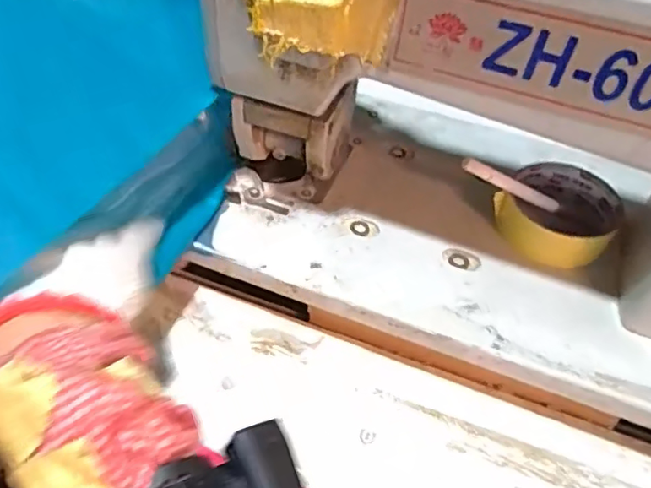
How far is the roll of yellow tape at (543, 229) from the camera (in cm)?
41.6
